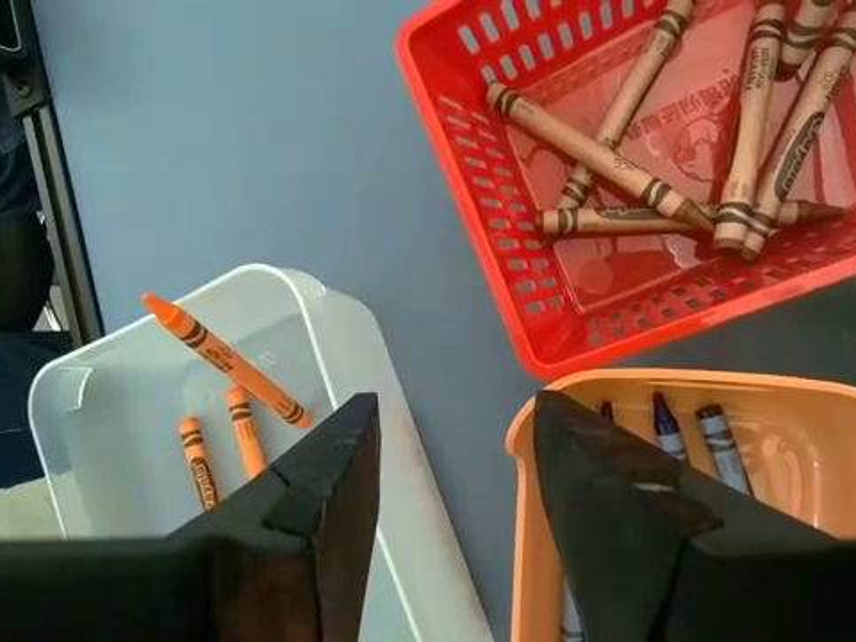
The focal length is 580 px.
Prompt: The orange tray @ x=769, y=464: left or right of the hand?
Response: right

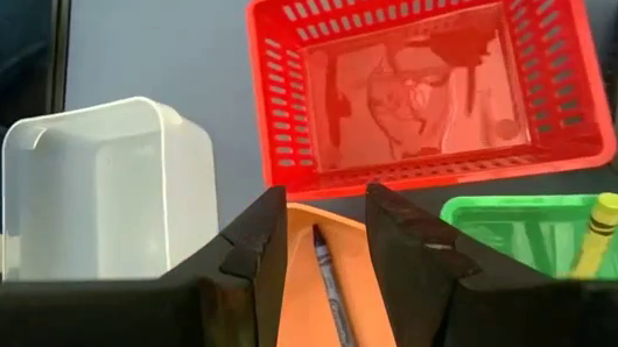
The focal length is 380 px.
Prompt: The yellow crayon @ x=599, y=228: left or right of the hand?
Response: right

